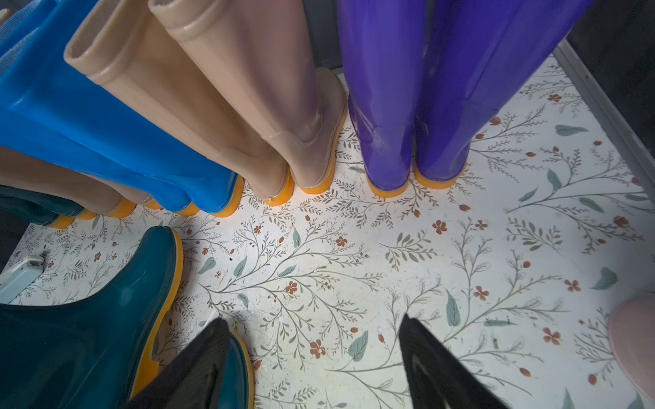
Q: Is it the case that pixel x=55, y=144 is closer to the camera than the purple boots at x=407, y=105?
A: No
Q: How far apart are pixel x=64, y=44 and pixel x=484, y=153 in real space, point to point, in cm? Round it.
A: roughly 46cm
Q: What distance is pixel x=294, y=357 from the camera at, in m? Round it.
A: Its depth is about 0.28m.
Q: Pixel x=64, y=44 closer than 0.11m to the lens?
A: No
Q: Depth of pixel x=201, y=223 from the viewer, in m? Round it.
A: About 0.41m from the camera.
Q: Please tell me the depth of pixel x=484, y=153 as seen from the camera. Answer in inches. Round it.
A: It's roughly 13in from the lens.
